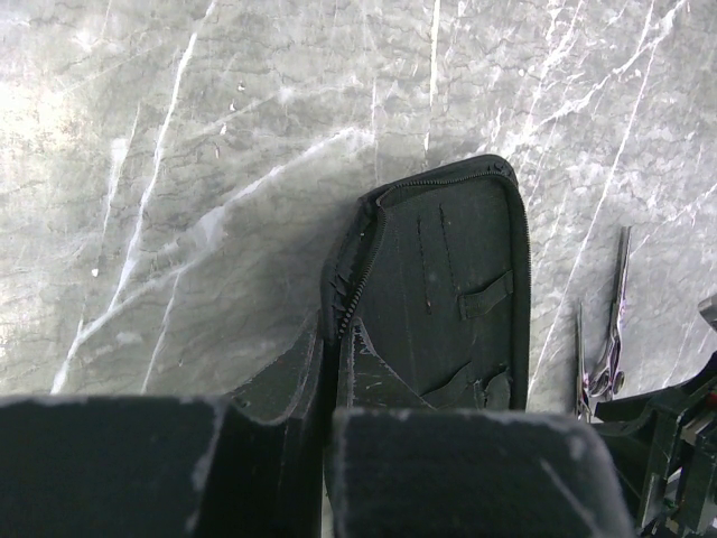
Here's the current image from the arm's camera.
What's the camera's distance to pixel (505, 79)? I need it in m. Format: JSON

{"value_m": 0.259}

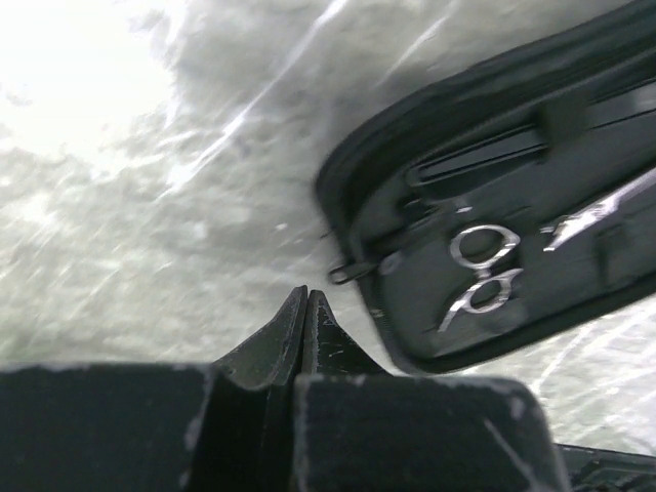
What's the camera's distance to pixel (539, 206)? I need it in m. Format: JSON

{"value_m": 0.198}

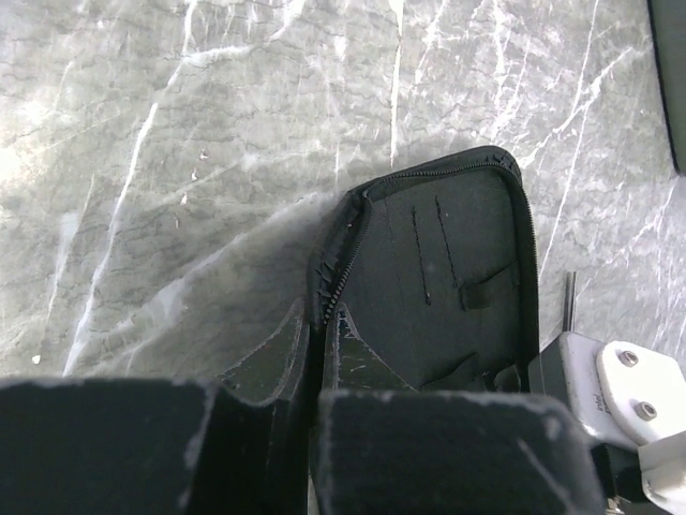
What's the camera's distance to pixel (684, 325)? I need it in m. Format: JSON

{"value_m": 0.563}

